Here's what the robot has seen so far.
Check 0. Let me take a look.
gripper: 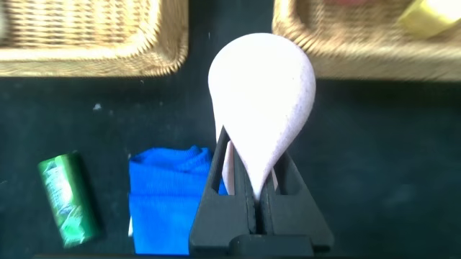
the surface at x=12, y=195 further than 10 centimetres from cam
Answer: yes
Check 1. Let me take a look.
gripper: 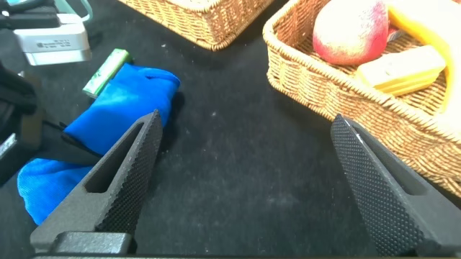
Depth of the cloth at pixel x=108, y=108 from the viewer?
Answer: Roughly 24.7 centimetres.
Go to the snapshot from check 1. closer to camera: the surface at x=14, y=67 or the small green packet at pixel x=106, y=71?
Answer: The small green packet at pixel x=106, y=71 is closer.
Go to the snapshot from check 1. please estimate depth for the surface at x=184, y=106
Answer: 29.6 centimetres from the camera.
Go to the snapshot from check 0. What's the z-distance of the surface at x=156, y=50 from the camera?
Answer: Looks like 17.5 centimetres.
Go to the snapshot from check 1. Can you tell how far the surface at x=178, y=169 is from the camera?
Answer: About 25.8 centimetres from the camera.
